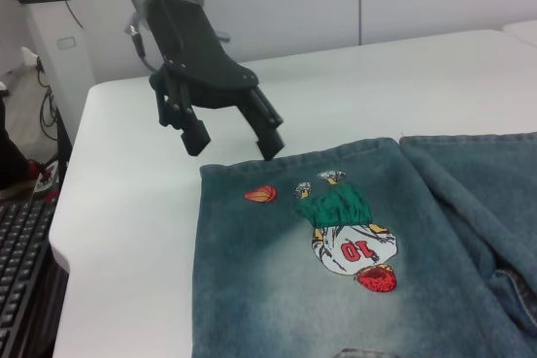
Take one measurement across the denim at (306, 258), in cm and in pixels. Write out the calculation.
Physical size: about 19.2 cm
Edges: (194, 258), (474, 258)
Size in the image = 474 - 194 = 280 px
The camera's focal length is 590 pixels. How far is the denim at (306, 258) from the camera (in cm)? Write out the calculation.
Depth = focal length * physical size / size in the image = 590 * 19.2 / 280 = 40.5 cm
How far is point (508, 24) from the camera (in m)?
0.848
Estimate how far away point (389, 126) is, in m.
0.593
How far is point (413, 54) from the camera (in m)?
0.776
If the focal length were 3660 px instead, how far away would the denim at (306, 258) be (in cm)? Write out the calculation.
Depth = focal length * physical size / size in the image = 3660 * 19.2 / 280 = 251.0 cm
